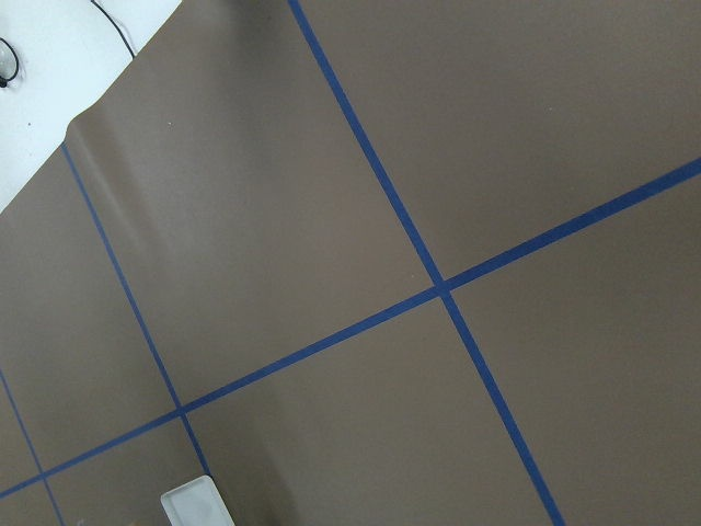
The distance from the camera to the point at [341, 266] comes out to 50.5 cm.
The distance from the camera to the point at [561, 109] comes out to 38.7 cm.
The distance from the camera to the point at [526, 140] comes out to 40.3 cm.
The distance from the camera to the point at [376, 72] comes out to 45.6 cm.
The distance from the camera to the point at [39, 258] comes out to 76.6 cm.
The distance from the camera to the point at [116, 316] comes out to 69.3 cm.
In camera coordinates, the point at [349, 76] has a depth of 46.9 cm.
